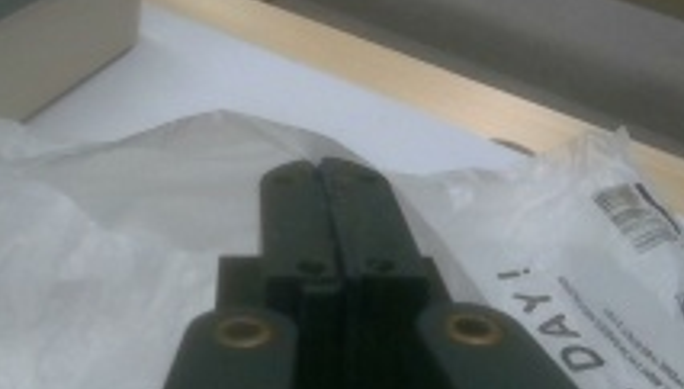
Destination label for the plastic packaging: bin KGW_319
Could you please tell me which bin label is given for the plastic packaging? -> KGW_319
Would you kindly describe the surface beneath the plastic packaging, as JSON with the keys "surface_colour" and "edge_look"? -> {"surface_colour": "white", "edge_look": "light wood"}
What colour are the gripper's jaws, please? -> Black or very dark grey
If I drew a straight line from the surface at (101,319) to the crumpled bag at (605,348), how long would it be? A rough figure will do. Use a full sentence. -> The crumpled bag at (605,348) lies at a distance from the surface at (101,319) of about 208 mm.
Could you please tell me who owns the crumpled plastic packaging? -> The photo can't show that.
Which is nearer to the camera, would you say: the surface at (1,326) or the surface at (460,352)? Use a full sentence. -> Of the surface at (460,352) and the surface at (1,326), the one nearer the lens is the surface at (460,352).
